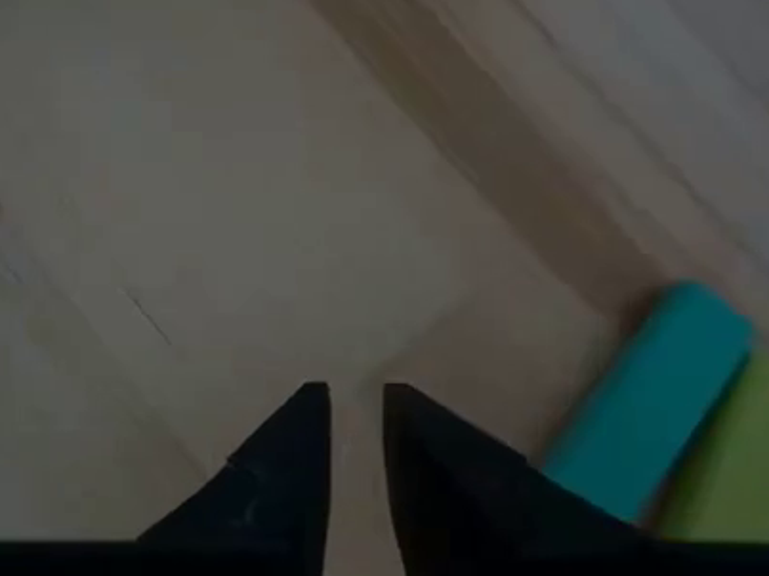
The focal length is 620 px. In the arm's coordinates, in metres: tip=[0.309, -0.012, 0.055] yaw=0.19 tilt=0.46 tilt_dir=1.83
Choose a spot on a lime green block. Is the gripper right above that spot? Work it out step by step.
Lime green block: at (733, 498)
Spot straight below the gripper: (346, 385)
Gap right in the image ≈ 0.097 m
Gap up in the image ≈ -0.027 m
Image right, in the arm's axes = (cos(yaw), sin(yaw)) = (cos(0.19), sin(0.19)) = (0.982, 0.189)
Image up, in the arm's axes = (-sin(yaw), cos(yaw)) = (-0.189, 0.982)
Move = gap right × image right + gap up × image up = 0.097 × (0.982, 0.189) + (-0.027) × (-0.189, 0.982) = (0.100, -0.008) m
New position = tip + move = (0.309, -0.012) + (0.100, -0.008) = (0.409, -0.020) m
Length of the move = √(0.100² + (-0.008)²) = 0.100 m
Lined up (within 0.02 m)? 0.100 ≥ 0.02, so no
